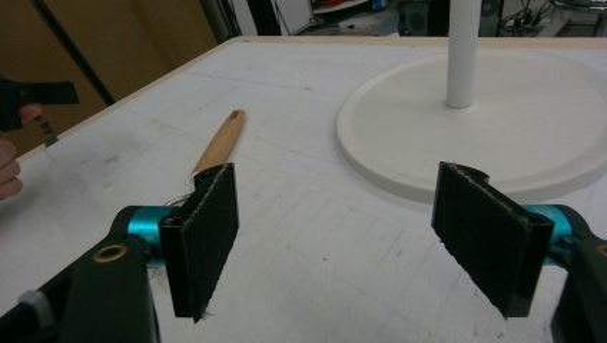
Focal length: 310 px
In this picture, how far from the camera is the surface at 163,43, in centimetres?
190.7 centimetres

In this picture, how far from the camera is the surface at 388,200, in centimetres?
21.6 centimetres

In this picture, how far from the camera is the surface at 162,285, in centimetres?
21.3 centimetres

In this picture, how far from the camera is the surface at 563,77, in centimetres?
24.7 centimetres

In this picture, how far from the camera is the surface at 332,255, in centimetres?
19.5 centimetres

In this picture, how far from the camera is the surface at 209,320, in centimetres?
18.3 centimetres

